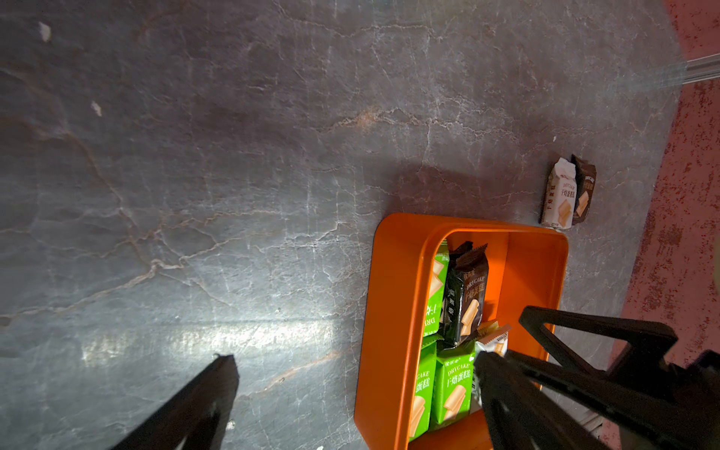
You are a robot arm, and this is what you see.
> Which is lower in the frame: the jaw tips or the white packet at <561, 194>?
the jaw tips
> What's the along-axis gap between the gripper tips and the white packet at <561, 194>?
approx. 23.3 centimetres
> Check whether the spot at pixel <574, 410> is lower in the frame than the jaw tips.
yes
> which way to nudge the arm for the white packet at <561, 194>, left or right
right
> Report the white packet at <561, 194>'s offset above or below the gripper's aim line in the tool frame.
down: 2.4 centimetres
